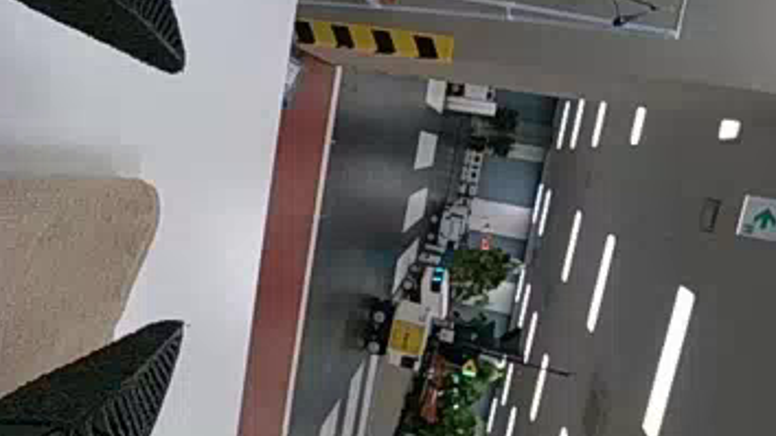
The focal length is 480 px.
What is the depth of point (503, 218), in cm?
1332.4
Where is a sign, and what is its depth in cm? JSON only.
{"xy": [766, 215], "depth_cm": 253.1}
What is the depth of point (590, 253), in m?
6.937
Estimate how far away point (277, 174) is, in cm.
254.6
